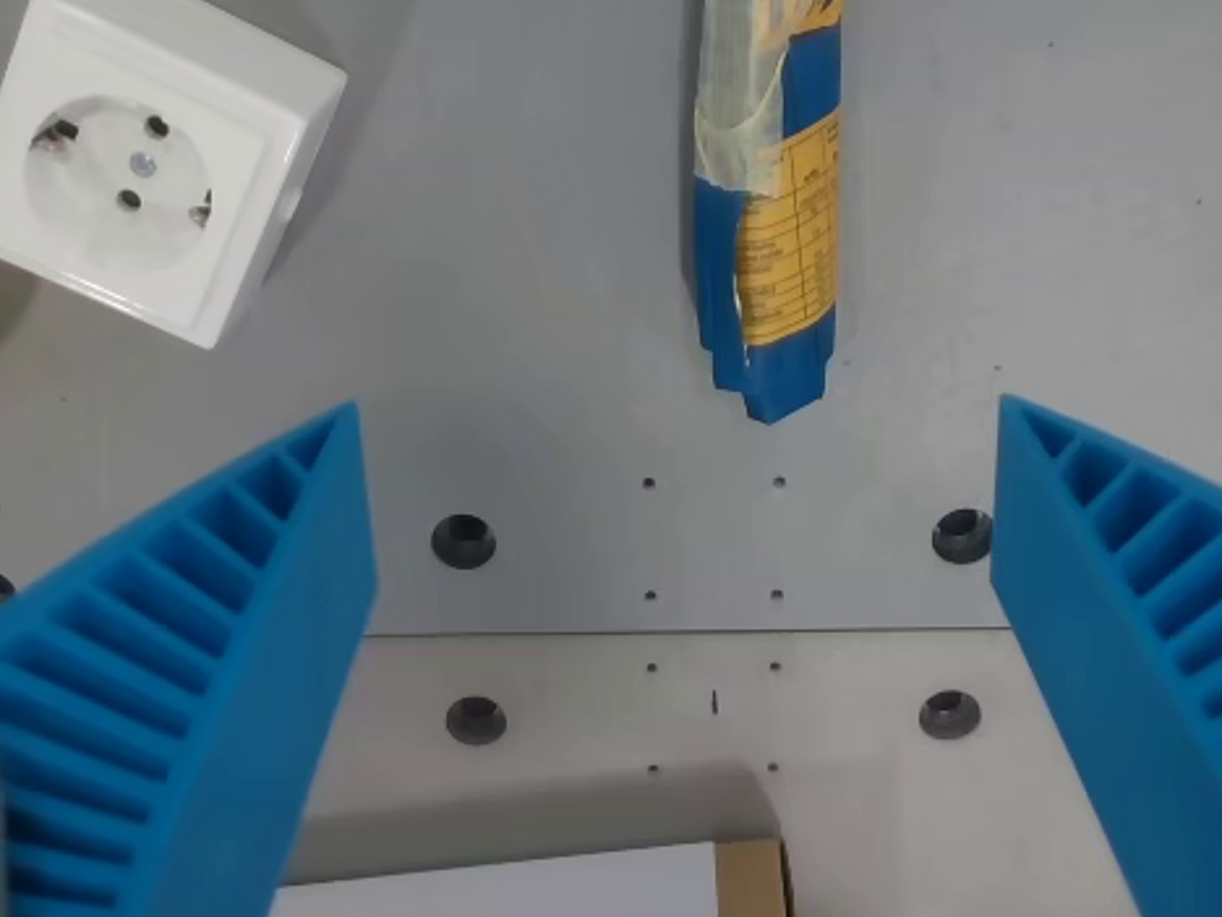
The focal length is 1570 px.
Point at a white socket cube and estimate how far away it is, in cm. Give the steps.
Pixel: (155, 134)
Edge pixels: (80, 290), (207, 4)
Apparent size = √((207 − 80)² + (290 − 4)²) = 313 px
True size ≈ 7.4 cm
Depth = focal length × true size ÷ apparent size = 1570 × 7.4 ÷ 313 = 37.1 cm
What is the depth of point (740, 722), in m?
0.472
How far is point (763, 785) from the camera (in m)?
0.482
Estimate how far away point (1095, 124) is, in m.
0.394
